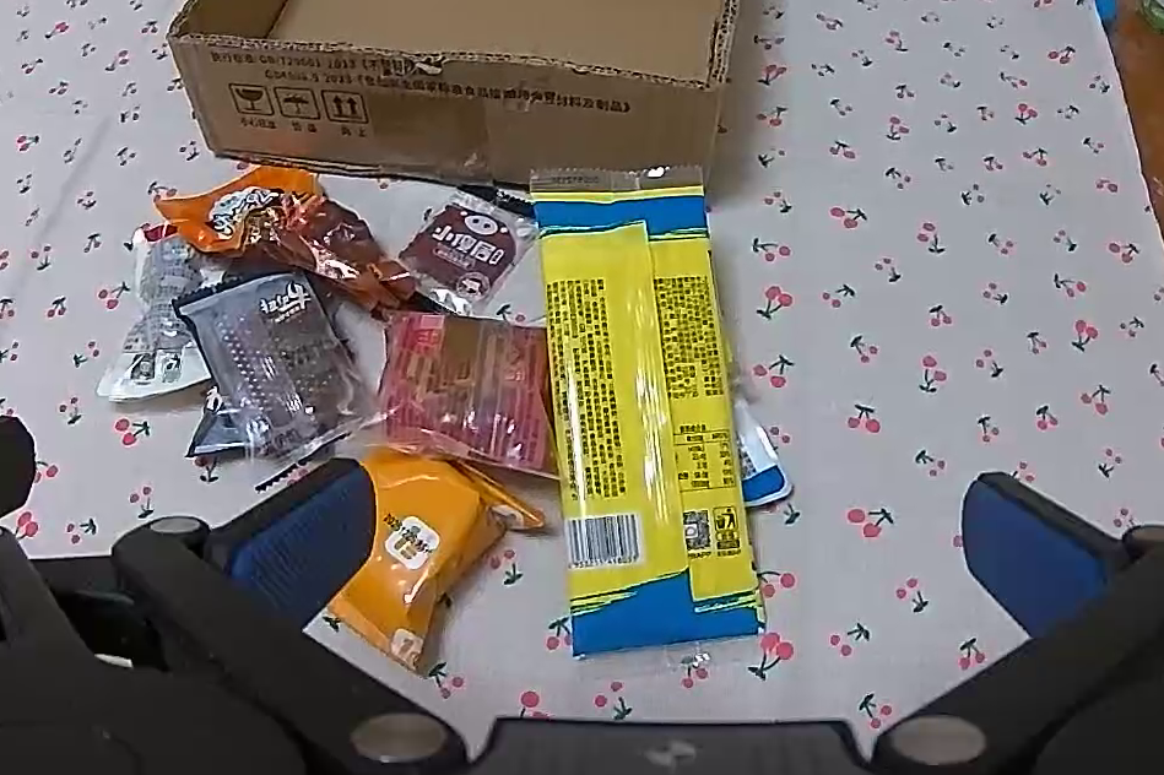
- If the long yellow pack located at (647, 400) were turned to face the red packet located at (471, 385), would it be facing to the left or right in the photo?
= left
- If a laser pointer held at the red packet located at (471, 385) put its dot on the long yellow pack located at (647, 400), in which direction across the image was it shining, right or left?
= right
